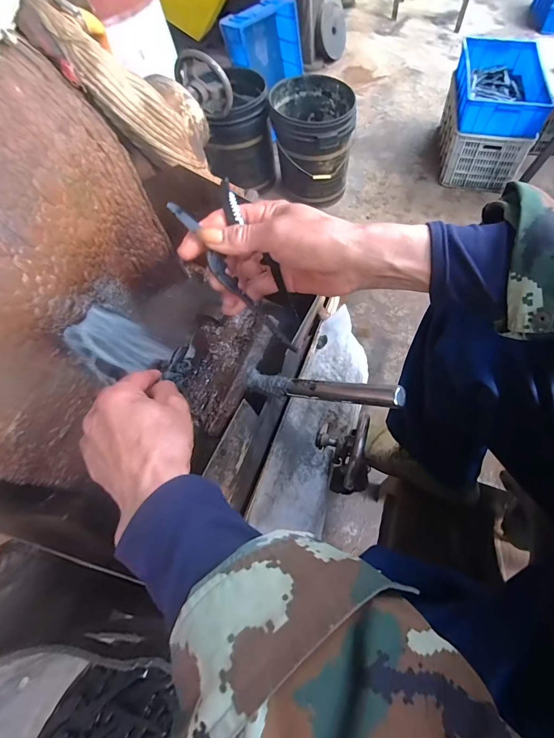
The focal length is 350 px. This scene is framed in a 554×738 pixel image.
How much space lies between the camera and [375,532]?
1.102 meters

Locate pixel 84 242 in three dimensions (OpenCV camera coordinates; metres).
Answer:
(-0.222, -0.160, 0.462)

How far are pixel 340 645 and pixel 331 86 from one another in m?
1.916

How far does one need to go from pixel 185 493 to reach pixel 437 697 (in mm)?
181

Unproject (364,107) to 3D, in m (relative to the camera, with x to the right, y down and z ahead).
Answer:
(0.582, -1.682, 2.029)

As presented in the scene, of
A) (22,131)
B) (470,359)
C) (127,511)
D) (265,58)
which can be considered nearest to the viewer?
(127,511)

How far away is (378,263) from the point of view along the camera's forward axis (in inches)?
10.39

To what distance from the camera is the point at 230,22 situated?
1585 millimetres

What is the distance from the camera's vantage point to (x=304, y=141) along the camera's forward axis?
1370 millimetres

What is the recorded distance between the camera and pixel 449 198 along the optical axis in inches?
64.09

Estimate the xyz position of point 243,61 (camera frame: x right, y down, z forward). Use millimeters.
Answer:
(-137, -1509, 1628)

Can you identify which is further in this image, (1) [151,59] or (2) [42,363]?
(1) [151,59]

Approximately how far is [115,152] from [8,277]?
217mm

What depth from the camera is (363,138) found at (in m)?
1.925

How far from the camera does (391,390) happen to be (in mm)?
290

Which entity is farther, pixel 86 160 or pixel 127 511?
pixel 86 160

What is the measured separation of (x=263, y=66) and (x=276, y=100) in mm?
563

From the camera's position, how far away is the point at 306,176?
1.530 metres

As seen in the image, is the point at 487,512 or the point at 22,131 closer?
the point at 22,131

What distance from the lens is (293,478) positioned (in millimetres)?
514

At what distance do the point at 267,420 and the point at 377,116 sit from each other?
2.363m

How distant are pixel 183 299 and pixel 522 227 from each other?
60.3 cm

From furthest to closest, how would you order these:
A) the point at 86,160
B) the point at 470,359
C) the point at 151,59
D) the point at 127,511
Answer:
the point at 151,59, the point at 86,160, the point at 470,359, the point at 127,511
